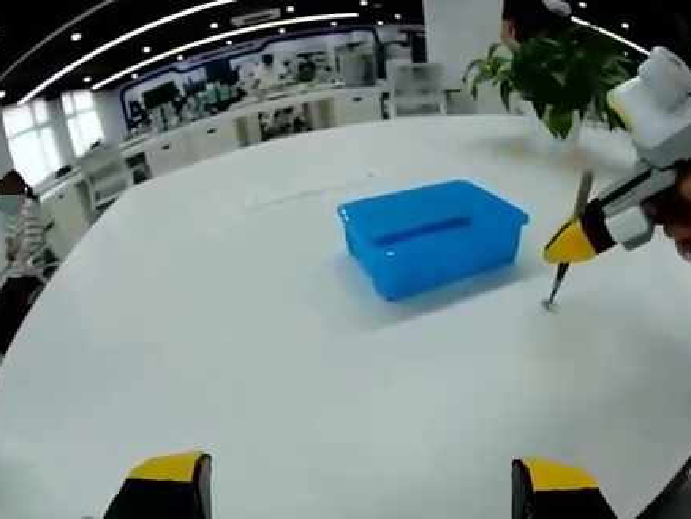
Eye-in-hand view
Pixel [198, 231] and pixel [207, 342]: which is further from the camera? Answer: pixel [198, 231]
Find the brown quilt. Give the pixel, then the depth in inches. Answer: not in frame
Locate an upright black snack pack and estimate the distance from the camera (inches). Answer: not visible
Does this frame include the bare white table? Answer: yep
